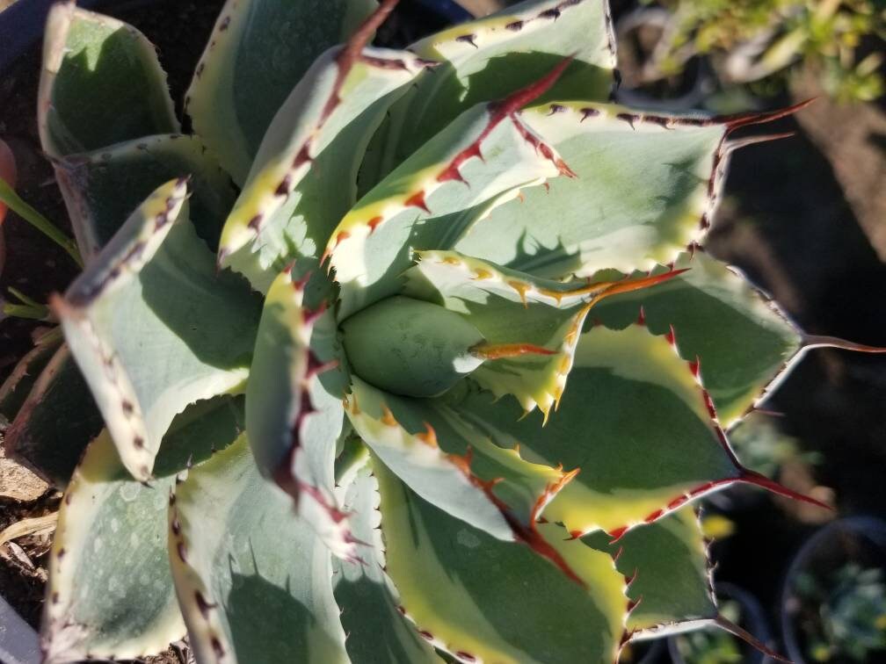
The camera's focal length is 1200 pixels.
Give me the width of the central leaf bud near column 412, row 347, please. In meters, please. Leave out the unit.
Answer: 0.023
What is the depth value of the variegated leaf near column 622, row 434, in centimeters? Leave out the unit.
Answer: 30.5
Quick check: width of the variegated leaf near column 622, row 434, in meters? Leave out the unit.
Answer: 0.052
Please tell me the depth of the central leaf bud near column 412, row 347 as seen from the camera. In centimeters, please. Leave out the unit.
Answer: 28.5
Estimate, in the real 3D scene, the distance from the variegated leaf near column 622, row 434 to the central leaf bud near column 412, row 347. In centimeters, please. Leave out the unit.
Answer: 6.1
